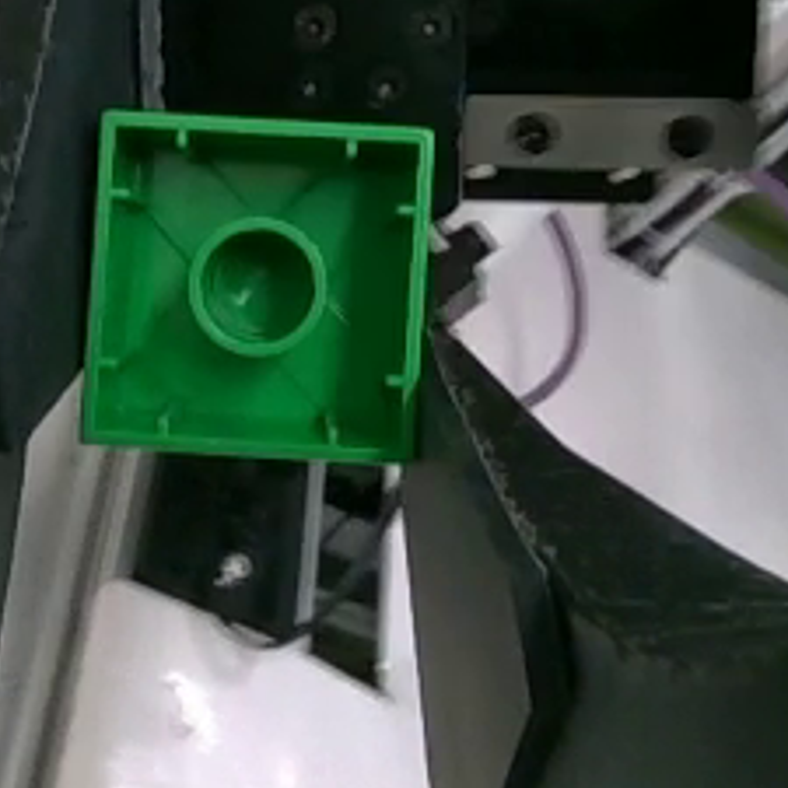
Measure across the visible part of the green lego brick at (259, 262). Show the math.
True span ≈ 3.4 cm
Edge pixels: (248, 453), (268, 121)
Span in the image = √((268 - 248)² + (453 - 121)²) = 333 px
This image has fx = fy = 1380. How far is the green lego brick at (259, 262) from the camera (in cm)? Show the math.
Distance = focal length × true span / span in the image = 1380 × 3.4 / 333 = 14.1 cm
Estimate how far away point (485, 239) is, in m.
0.499
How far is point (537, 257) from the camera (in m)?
0.789
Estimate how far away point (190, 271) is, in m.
0.139
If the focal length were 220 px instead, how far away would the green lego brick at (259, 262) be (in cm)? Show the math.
Distance = focal length × true span / span in the image = 220 × 3.4 / 333 = 2.2 cm
